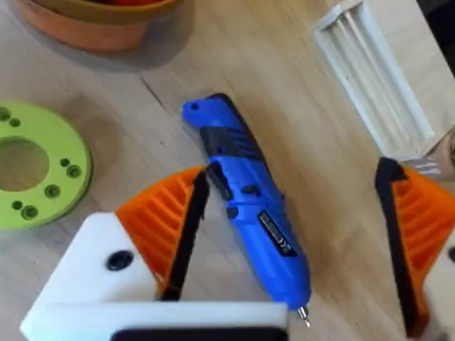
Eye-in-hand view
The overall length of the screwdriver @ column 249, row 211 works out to 22.9cm.
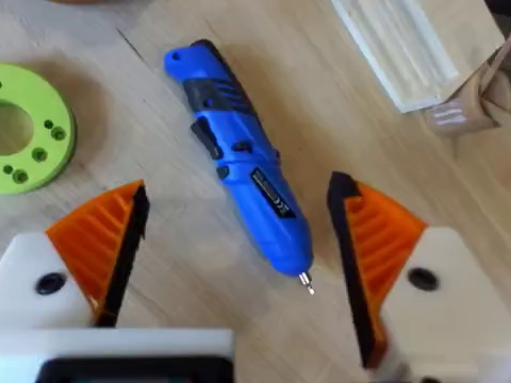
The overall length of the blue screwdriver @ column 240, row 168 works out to 20.3cm.
